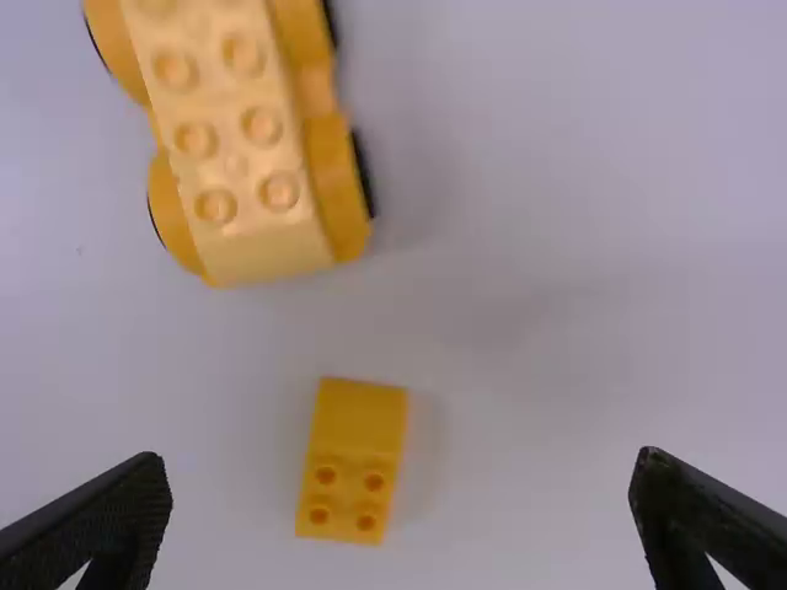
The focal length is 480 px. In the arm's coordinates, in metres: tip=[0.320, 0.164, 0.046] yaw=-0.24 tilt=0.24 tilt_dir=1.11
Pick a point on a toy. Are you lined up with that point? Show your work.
Toy: at (258, 183)
Where the gripper would land: (386, 346)
Offset right in the picture ≈ -0.034 m
Offset up in the picture ≈ 0.058 m
Picture right, in the arm's axes = (cos(yaw), sin(yaw)) = (cos(-0.24), sin(-0.24)) = (0.971, -0.238)
Picture up, in the arm's axes = (-sin(yaw), cos(yaw)) = (0.238, 0.971)
Move = offset right × picture right + offset up × picture up = -0.034 × (0.971, -0.238) + 0.058 × (0.238, 0.971) = (-0.019, 0.064) m
Goal = tip + move = (0.320, 0.164) + (-0.019, 0.064) = (0.301, 0.228) m
Length of the move = √((-0.019)² + 0.064²) = 0.067 m
Lined up (within 0.02 m)? 0.067 ≥ 0.02, so no
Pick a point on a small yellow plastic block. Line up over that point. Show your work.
Small yellow plastic block: at (357, 443)
Where the gripper would land: (386, 346)
Offset right in the picture ≈ -0.012 m
Offset up in the picture ≈ -0.028 m
Picture right, in the arm's axes = (cos(yaw), sin(yaw)) = (cos(-0.24), sin(-0.24)) = (0.971, -0.238)
Picture up, in the arm's axes = (-sin(yaw), cos(yaw)) = (0.238, 0.971)
Move = offset right × picture right + offset up × picture up = -0.012 × (0.971, -0.238) + (-0.028) × (0.238, 0.971) = (-0.018, -0.024) m
Goal = tip + move = (0.320, 0.164) + (-0.018, -0.024) = (0.302, 0.140) m
Length of the move = √((-0.018)² + (-0.024)²) = 0.030 m
Lined up to begin with (within 0.02 m)? 0.030 ≥ 0.02, so no
